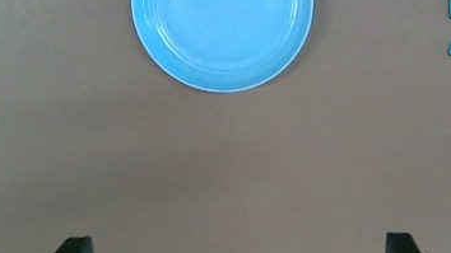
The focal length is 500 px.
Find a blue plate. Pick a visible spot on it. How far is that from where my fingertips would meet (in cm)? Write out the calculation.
Where the fingertips would meet: pixel (243, 246), depth: about 16.4 cm
Blue plate: pixel (222, 0), depth: about 55.1 cm
Forward = object depth - fingertip depth = 55.1 - 16.4 = 38.7 cm
Right of the fingertips: about -4.7 cm
Down from the fingertips: about -12.9 cm
Straight-line distance = sqrt(forward^2 + right^2 + down^2) = sqrt(38.7^2 + (-4.7)^2 + (-12.9)^2) = 41.1 cm
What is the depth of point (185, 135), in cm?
58.0
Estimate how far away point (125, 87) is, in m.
0.572
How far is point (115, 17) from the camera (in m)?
0.560
